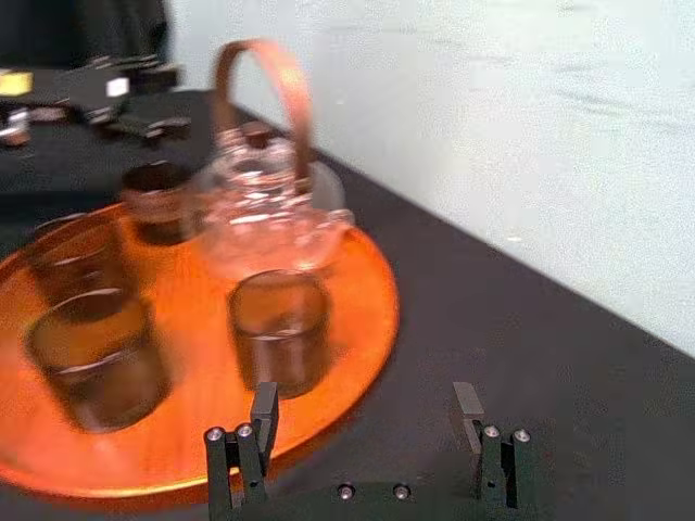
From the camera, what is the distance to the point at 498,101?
0.41 meters

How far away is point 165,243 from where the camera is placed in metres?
0.41

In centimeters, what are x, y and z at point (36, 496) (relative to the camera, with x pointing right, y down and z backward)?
(-16.7, 12.3, -22.6)

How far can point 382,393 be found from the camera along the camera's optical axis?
29.6 cm

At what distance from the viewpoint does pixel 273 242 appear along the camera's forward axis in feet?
1.13

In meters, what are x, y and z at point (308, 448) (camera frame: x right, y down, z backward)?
(-0.024, 0.107, -0.252)

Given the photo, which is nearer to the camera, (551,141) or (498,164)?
(551,141)

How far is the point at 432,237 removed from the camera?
1.501 feet

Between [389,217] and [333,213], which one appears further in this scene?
[389,217]

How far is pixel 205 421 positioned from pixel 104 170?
0.42 m

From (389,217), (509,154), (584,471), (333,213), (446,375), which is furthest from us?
(389,217)

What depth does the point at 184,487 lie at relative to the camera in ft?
0.72

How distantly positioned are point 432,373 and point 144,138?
1.009 ft

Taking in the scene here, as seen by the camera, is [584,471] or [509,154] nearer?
[584,471]

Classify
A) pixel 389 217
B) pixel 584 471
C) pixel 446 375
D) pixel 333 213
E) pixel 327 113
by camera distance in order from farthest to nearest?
1. pixel 327 113
2. pixel 389 217
3. pixel 333 213
4. pixel 446 375
5. pixel 584 471

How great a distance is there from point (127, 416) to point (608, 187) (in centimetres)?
39.9

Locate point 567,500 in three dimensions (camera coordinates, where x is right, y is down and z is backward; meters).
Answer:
(0.124, 0.134, -0.242)

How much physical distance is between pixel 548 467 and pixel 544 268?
225mm

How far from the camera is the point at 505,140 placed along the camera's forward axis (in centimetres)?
41.6

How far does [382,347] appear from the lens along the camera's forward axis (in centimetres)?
32.4

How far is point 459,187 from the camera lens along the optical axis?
479 millimetres

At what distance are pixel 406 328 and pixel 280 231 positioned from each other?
128mm

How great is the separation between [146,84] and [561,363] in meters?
0.45
